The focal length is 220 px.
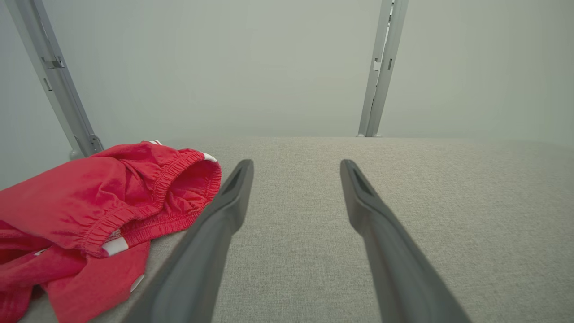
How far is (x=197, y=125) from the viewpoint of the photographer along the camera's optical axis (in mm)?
771

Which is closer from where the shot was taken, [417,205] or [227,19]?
[417,205]

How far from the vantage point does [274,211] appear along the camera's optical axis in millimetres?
280

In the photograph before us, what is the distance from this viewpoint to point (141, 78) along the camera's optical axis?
688 millimetres

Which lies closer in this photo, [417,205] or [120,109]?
[417,205]

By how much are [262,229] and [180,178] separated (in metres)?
0.13

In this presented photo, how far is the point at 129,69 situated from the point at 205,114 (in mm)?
261

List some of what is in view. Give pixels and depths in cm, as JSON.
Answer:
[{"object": "garment", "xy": [94, 211], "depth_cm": 19.4}]

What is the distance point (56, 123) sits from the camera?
1.956 feet

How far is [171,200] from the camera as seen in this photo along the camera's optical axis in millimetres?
261

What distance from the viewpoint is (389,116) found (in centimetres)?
77.5

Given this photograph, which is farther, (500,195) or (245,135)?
(245,135)

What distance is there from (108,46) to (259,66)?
1.508ft

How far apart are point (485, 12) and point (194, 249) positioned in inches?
36.74

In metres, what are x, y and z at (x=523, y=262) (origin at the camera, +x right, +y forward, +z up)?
(0.255, 0.221, -0.116)

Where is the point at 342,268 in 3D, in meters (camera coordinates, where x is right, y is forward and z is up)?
(0.056, 0.220, -0.115)

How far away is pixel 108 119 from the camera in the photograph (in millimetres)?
752

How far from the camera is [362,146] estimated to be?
1.445 ft
